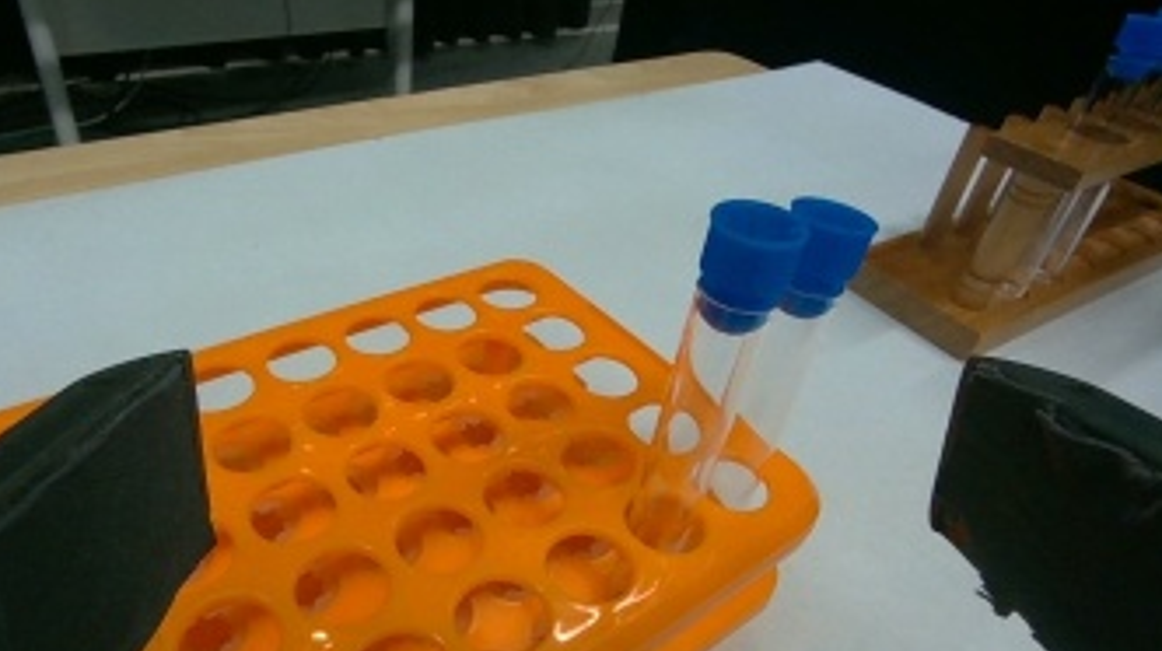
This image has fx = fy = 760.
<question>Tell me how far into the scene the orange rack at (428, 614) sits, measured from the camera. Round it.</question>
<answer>6 in.</answer>
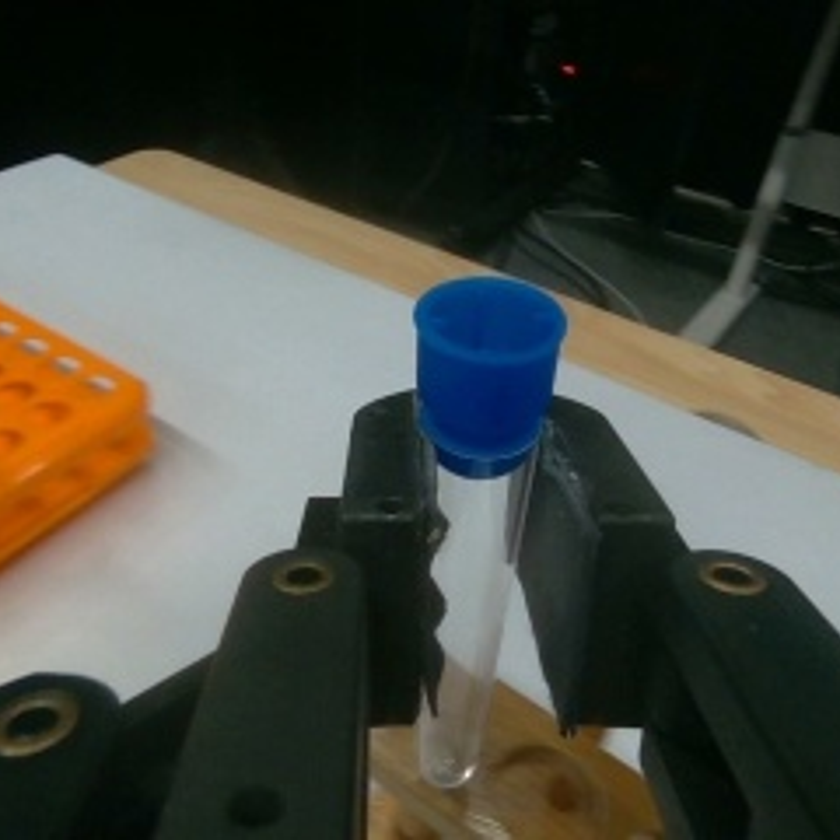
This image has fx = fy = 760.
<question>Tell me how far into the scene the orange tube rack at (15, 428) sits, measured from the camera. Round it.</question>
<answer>12 in.</answer>
